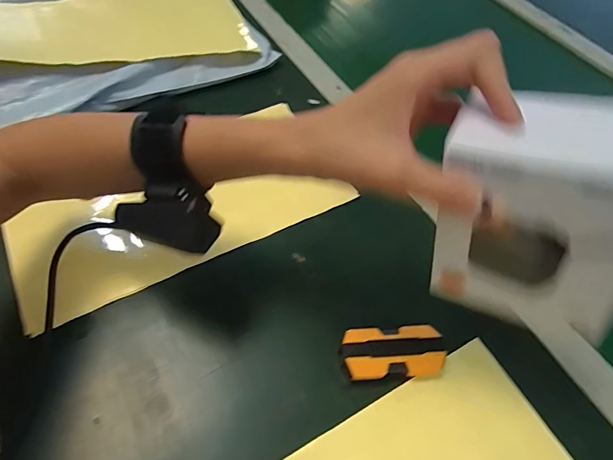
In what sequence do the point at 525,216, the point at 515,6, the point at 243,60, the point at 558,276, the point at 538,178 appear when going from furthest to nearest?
the point at 515,6, the point at 243,60, the point at 558,276, the point at 525,216, the point at 538,178

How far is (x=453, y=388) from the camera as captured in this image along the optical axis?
31.6cm

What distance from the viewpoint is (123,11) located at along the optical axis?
0.582 meters

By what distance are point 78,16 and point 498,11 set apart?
0.764 metres

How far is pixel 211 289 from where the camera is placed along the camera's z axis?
362mm

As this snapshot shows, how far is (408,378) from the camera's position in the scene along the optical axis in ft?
1.042

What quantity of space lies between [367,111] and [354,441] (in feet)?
0.751

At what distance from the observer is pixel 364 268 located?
37.2 cm

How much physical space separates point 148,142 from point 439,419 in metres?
0.285

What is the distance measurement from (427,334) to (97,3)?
606 millimetres

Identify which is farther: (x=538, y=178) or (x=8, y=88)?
(x=8, y=88)

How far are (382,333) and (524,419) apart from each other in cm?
12.1

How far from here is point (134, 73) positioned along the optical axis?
47.6cm

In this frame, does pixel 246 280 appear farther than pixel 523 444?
Yes

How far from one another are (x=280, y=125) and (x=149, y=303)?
0.679ft

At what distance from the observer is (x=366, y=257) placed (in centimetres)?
38.1

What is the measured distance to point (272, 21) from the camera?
0.615 m

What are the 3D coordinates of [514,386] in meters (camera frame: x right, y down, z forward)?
(0.165, 0.124, 0.319)

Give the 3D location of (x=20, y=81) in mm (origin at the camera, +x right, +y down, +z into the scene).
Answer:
(-311, -161, 438)

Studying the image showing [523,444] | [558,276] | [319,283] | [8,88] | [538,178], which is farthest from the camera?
[8,88]

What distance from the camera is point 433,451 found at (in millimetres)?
291

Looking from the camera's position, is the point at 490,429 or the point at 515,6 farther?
the point at 515,6

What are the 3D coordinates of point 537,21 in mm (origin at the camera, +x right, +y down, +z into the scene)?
(433, -390, 754)
